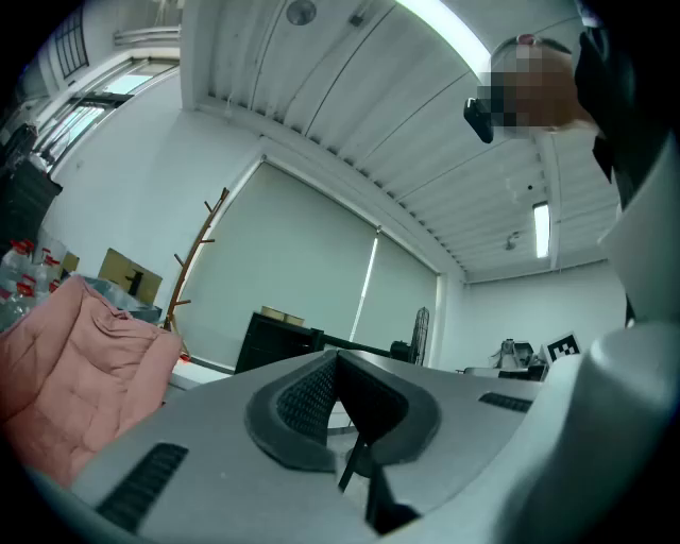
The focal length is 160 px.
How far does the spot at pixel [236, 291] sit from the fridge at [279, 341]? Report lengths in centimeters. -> About 76.0 centimeters.
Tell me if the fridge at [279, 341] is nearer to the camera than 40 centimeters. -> No
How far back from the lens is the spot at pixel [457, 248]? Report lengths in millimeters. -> Looks like 2480 millimeters.
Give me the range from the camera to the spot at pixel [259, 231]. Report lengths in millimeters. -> 1414 millimeters, roughly.
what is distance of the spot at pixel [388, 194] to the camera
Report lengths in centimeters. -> About 200.5 centimeters from the camera.
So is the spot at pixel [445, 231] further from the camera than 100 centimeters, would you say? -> Yes
